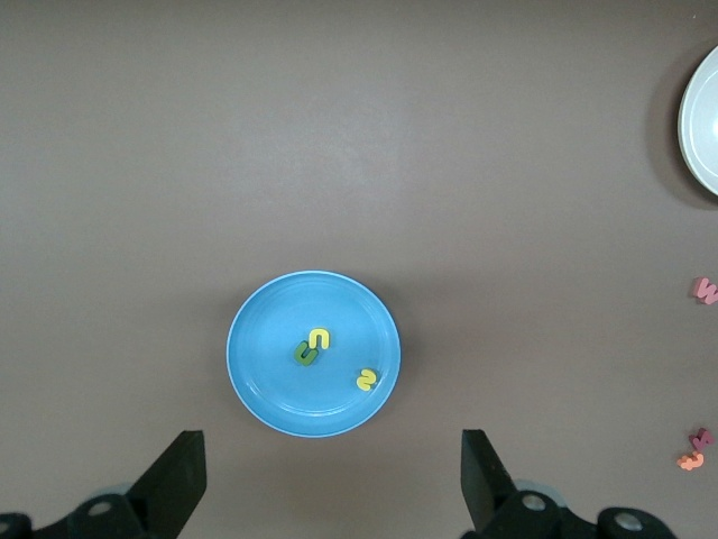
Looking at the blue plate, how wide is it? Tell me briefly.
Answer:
Somewhere near 0.199 m.
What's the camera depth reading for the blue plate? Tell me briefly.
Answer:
Its depth is about 0.523 m.
